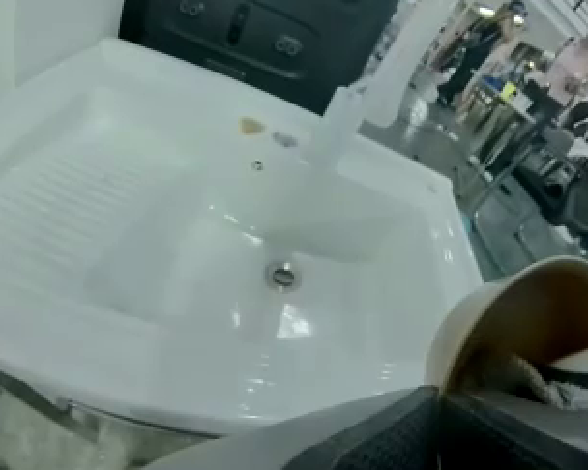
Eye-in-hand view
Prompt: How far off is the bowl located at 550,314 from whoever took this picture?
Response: 9.7cm

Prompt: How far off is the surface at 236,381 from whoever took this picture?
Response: 38.1cm

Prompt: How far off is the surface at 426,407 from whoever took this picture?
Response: 8.4cm

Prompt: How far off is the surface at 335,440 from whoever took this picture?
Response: 6.9cm

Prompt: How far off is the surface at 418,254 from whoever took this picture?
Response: 44.5cm

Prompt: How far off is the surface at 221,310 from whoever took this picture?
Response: 44.6cm

